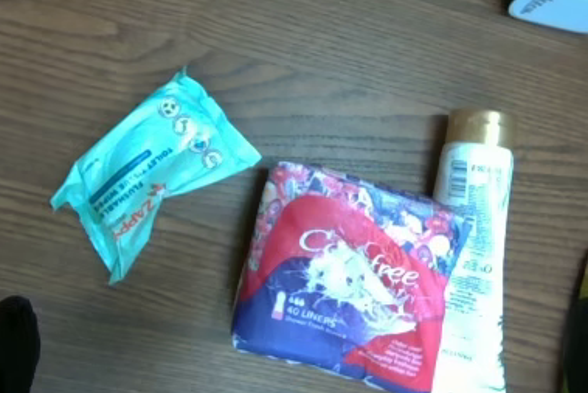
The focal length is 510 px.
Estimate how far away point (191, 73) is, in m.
0.364
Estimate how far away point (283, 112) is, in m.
0.372
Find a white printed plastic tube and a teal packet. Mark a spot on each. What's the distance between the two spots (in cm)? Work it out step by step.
White printed plastic tube: pixel (478, 159), depth ≈ 34.0 cm
Teal packet: pixel (174, 148), depth ≈ 33.0 cm
Difference in the image plane ≈ 20.3 cm
Depth difference = 34.0 - 33.0 = 1.0 cm
Distance = √(difference in the image plane² + depth difference²) = √(20.3² + 1.0²) = 20.3 cm
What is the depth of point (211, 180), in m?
0.337
